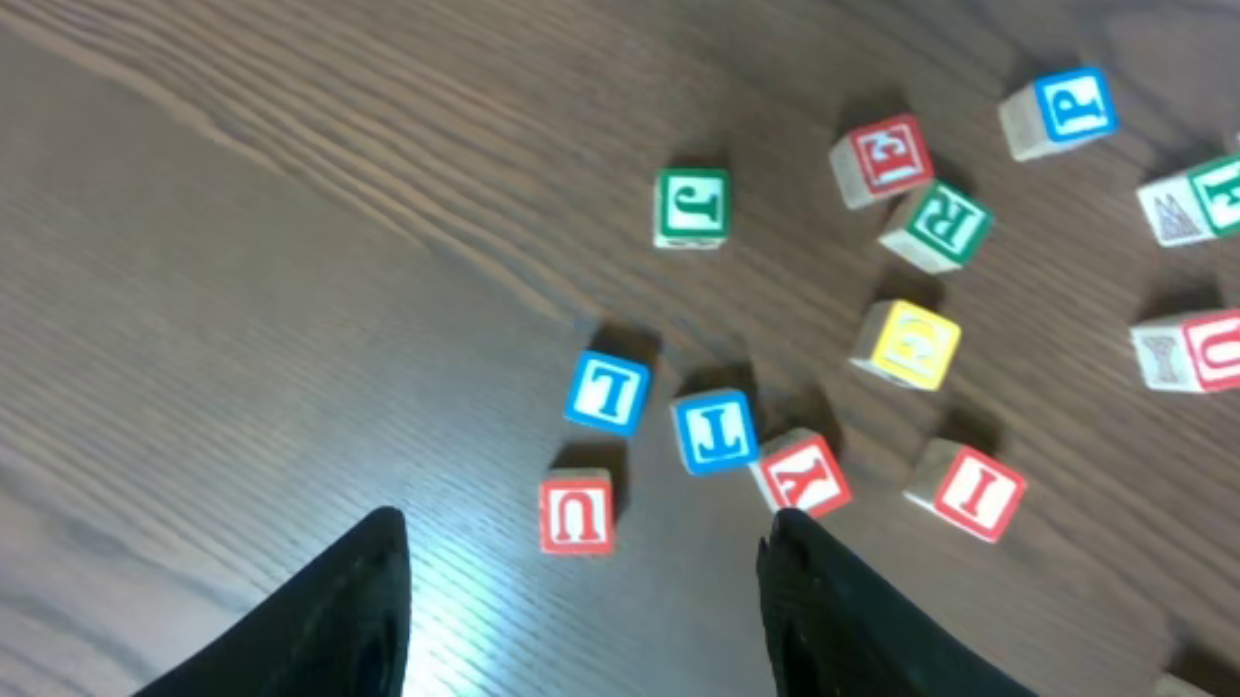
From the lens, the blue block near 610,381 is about 31 centimetres away.
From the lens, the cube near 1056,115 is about 32 centimetres away.
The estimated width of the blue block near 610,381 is 3 centimetres.
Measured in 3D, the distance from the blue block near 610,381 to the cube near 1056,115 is 23 centimetres.
